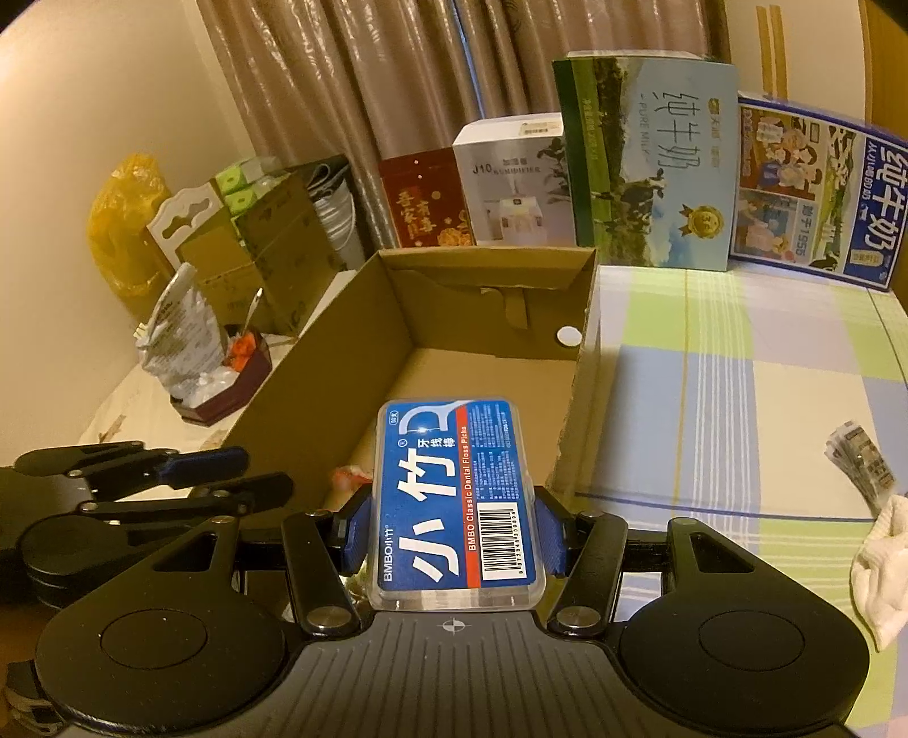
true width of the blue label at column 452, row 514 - 1.6in
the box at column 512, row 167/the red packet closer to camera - The box
